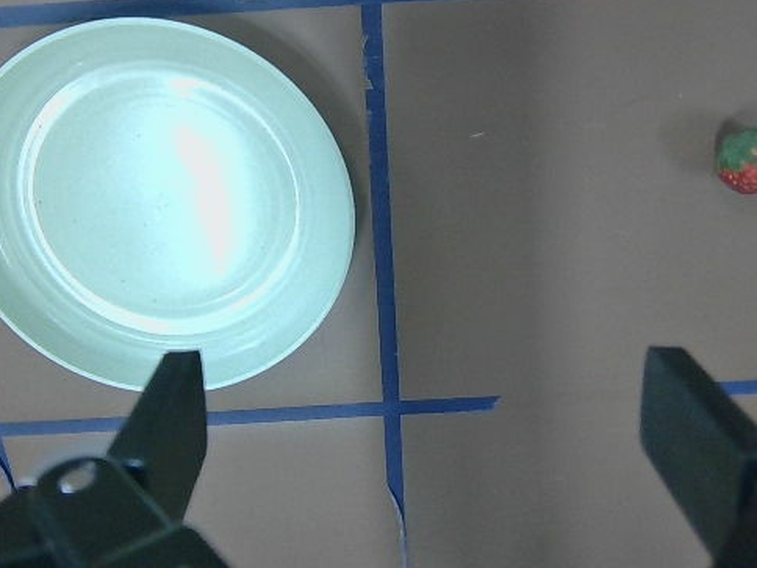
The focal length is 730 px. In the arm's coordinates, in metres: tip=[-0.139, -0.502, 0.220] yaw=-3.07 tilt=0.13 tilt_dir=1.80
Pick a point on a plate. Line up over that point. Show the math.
Plate: at (154, 196)
Spot straight below the gripper: (391, 125)
Error right in the image ≈ -0.122 m
Error up in the image ≈ -0.033 m
Image right, in the arm's axes = (cos(yaw), sin(yaw)) = (cos(-3.07), sin(-3.07)) = (-0.997, -0.072)
Image up, in the arm's axes = (-sin(yaw), cos(yaw)) = (0.072, -0.997)
Move = error right * image right + error up * image up = -0.122 * (-0.997, -0.072) + (-0.033) * (0.072, -0.997) = (0.119, 0.042) m
New position = tip + move = (-0.139, -0.502) + (0.119, 0.042) = (-0.020, -0.460) m
Distance to move = sqrt(0.119^2 + 0.042^2) = 0.126 m
Lined up before the move (within 0.02 m)? 0.126 >= 0.02, so no
